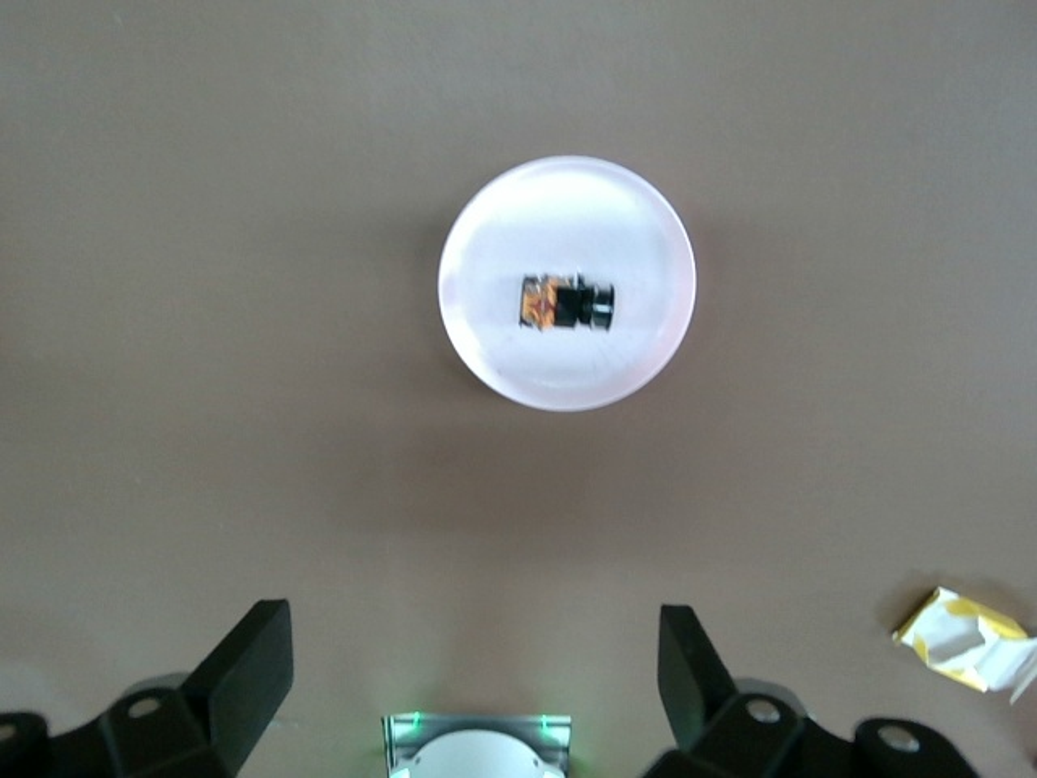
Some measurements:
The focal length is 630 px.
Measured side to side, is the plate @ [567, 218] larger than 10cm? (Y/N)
Y.

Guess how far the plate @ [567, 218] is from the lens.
Roughly 447mm.

